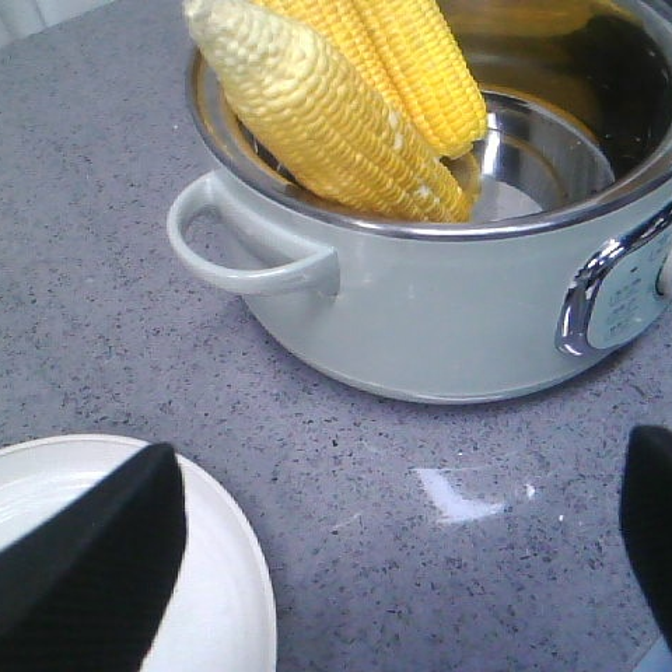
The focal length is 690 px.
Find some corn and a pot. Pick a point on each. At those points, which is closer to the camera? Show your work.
Corn: at (294, 90), depth ~ 22.0 cm
Pot: at (493, 307), depth ~ 27.0 cm
Depths: 22.0 < 27.0
Closer: corn
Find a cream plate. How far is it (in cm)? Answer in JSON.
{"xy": [219, 626], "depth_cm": 28.0}
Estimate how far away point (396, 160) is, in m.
0.264
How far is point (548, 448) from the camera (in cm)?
33.6
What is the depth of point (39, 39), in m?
0.589
